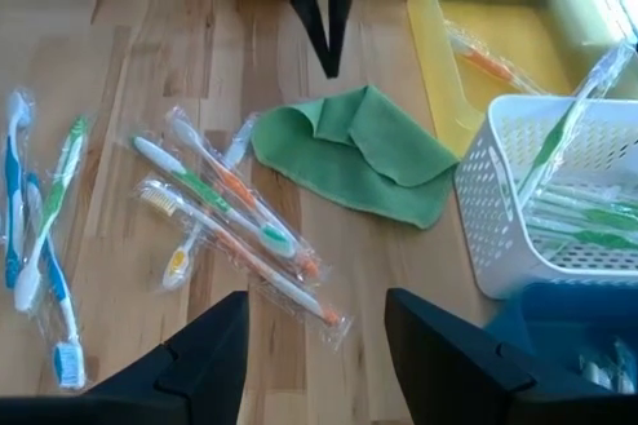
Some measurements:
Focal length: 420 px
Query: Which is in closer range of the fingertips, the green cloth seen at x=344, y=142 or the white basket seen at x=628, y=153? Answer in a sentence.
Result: Of the green cloth and the white basket, the one the claw is nearest to is the green cloth.
